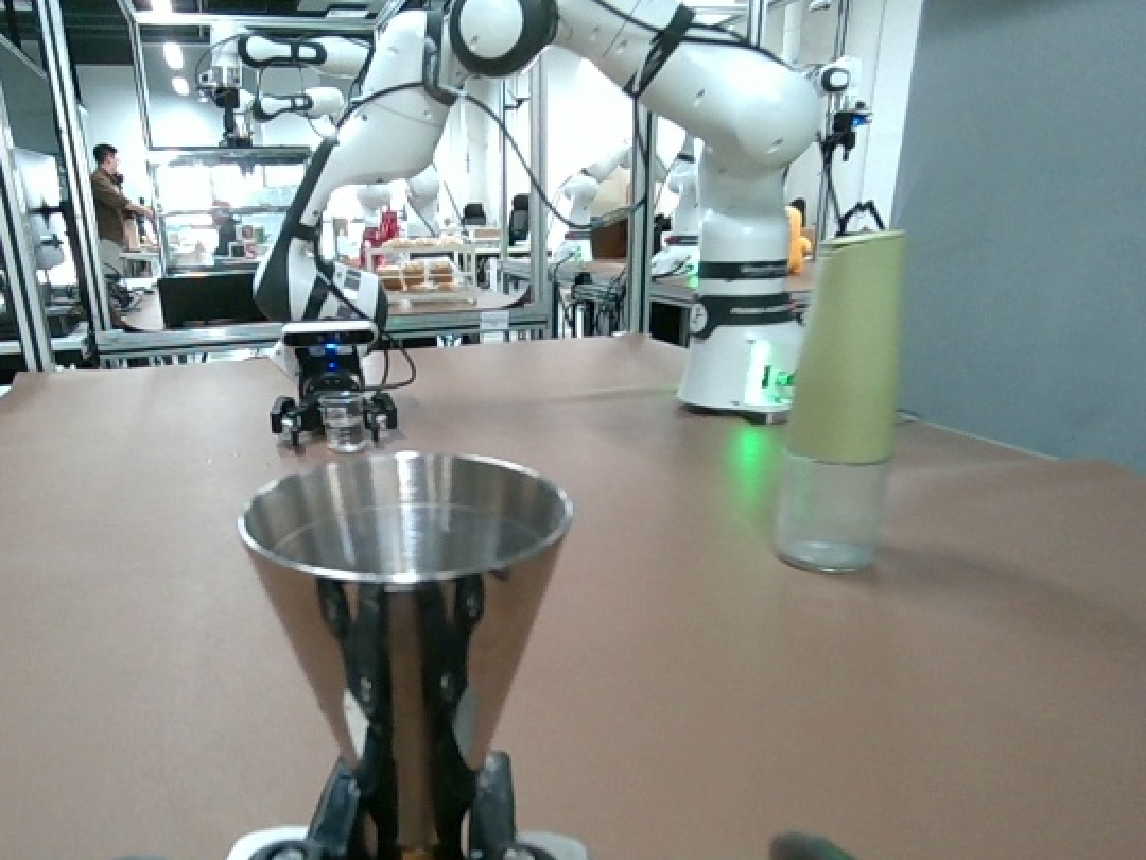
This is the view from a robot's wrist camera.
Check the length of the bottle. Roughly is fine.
approx. 23 cm
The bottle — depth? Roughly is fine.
approx. 57 cm
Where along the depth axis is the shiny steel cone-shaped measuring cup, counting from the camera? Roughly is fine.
approx. 10 cm
